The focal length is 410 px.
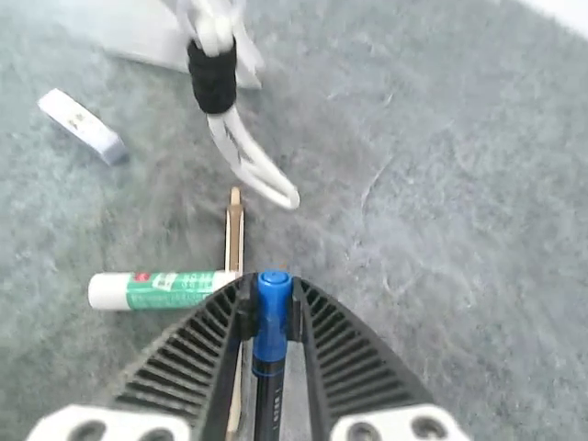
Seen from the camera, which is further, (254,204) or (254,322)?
(254,204)

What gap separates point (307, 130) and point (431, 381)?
18.8 cm

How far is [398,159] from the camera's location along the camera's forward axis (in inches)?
11.92

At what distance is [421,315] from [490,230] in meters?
0.081

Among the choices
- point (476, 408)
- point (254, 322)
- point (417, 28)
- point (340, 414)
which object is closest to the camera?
point (340, 414)

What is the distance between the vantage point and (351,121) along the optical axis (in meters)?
0.315

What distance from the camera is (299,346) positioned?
24.0 centimetres

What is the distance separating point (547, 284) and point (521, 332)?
1.56 inches

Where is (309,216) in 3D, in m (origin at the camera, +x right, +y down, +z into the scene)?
(0.004, -0.003, 0.277)

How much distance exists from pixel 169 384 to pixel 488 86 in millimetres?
345

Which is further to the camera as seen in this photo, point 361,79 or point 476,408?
point 361,79

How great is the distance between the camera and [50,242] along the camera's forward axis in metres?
0.258

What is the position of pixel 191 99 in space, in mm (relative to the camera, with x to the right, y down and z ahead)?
(-84, -92, 315)

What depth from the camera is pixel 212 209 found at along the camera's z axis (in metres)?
0.274

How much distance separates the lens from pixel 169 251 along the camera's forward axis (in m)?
0.260

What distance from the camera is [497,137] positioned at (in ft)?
1.046

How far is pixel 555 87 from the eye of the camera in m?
0.349

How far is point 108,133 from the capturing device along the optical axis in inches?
11.07

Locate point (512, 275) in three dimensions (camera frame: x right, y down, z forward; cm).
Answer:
(13.6, 3.5, 27.0)

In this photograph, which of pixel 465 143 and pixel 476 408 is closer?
pixel 476 408

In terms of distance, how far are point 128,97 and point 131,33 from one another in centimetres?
7.0

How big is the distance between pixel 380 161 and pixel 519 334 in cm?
14.4

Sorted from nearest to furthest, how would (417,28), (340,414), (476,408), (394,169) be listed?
(340,414) < (476,408) < (394,169) < (417,28)
